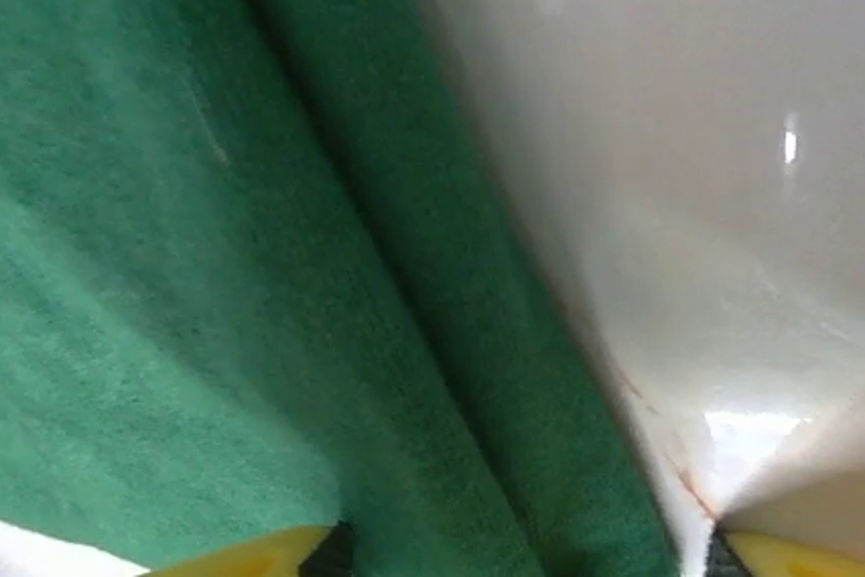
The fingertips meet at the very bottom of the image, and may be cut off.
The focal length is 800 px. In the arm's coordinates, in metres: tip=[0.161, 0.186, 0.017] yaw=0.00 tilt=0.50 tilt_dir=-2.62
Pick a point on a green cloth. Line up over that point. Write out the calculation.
Green cloth: at (210, 295)
Where the gripper would land: (531, 565)
Offset right in the picture ≈ -0.039 m
Offset up in the picture ≈ 0.029 m
Picture right, in the arm's axes = (cos(yaw), sin(yaw)) = (cos(0.00), sin(0.00)) = (1.000, 0.000)
Picture up, in the arm's axes = (-sin(yaw), cos(yaw)) = (0.000, 1.000)
Move = offset right * picture right + offset up * picture up = -0.039 * (1.000, 0.000) + 0.029 * (0.000, 1.000) = (-0.039, 0.029) m
New position = tip + move = (0.161, 0.186) + (-0.039, 0.029) = (0.122, 0.215) m
Length of the move = sqrt((-0.039)^2 + 0.029^2) = 0.049 m
Lined up before the move (within 0.02 m)? 0.049 >= 0.02, so no
